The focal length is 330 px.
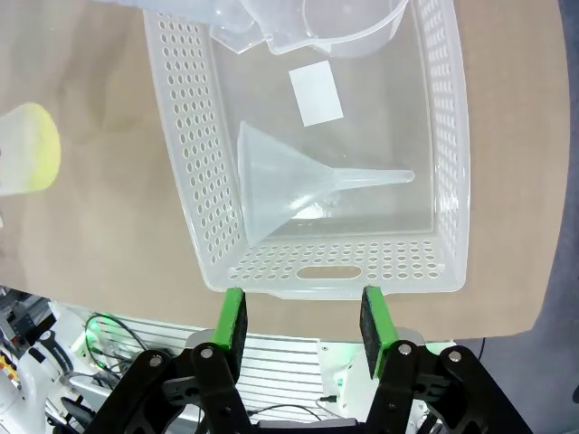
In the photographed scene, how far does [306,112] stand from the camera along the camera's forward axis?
0.277 m

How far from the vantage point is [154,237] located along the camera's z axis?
0.378 metres

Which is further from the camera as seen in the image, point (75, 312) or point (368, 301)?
point (75, 312)

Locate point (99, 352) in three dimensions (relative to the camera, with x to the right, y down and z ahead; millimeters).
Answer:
(-523, 350, 736)

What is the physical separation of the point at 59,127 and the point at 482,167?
507 mm

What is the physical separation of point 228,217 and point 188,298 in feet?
0.517

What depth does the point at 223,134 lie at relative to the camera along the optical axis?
0.300m

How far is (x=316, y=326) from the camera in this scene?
1.198 feet

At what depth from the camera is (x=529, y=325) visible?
293mm

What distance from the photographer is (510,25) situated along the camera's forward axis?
19.5 centimetres

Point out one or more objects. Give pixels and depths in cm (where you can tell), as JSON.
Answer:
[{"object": "clear funnel", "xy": [289, 185]}, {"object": "small white square", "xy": [315, 94], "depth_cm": 26.9}, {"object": "white perforated basket", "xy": [334, 269], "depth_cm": 29.0}]

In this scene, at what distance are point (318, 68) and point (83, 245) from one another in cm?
41.2

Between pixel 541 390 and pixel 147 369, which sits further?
pixel 541 390

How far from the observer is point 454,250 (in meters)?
0.223

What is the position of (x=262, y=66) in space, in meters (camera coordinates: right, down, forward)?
(-0.025, -0.142, 0.269)

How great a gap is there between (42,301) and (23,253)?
1376 millimetres

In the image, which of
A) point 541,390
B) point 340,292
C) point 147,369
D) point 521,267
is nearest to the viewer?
point 147,369

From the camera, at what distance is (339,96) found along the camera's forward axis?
26.4 cm
